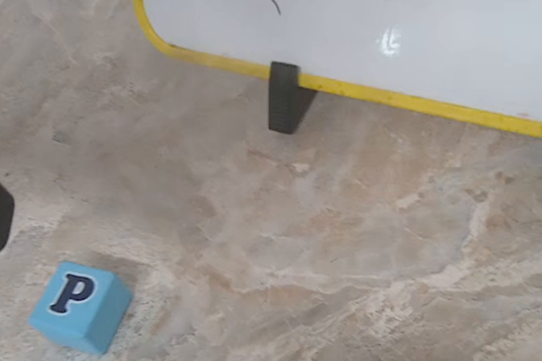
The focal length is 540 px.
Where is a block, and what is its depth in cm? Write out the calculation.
Location: (84, 303)
Edges: (45, 290), (119, 324)
Apparent size = sqrt((119 - 45)**2 + (324 - 290)**2) = 81 px
Real size ~ 3.4 cm
Distance = focal length * real size / apparent size = 540 * 3.4 / 81 = 22.7 cm
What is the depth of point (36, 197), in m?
0.29
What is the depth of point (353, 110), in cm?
28.0
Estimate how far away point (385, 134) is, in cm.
26.8
